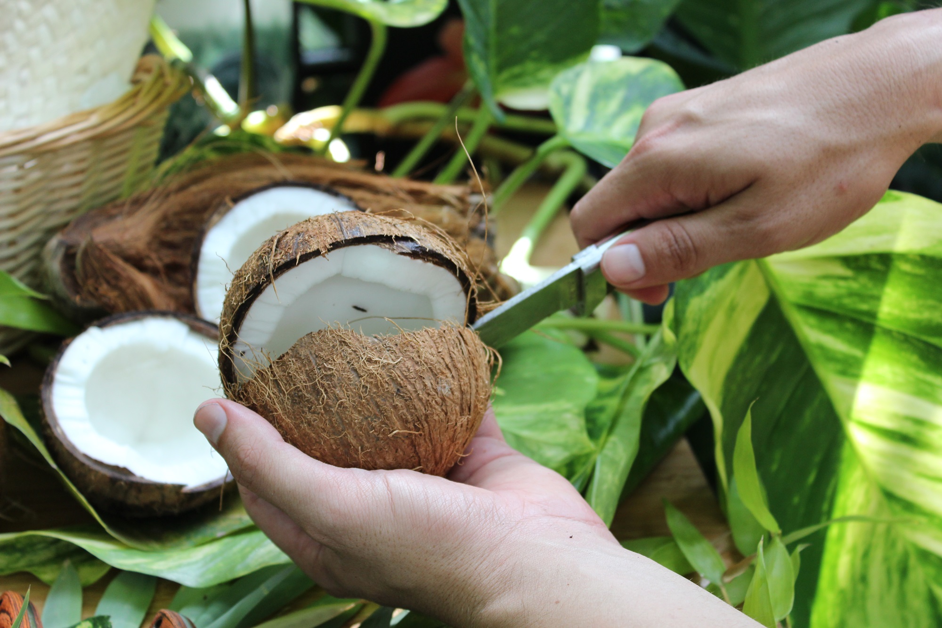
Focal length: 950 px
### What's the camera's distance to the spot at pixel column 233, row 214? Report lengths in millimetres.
~492 millimeters

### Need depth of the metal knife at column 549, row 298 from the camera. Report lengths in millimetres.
~394 millimeters

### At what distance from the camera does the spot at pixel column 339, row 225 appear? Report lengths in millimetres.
~344 millimeters

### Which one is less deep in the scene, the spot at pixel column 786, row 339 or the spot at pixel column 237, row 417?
the spot at pixel column 237, row 417

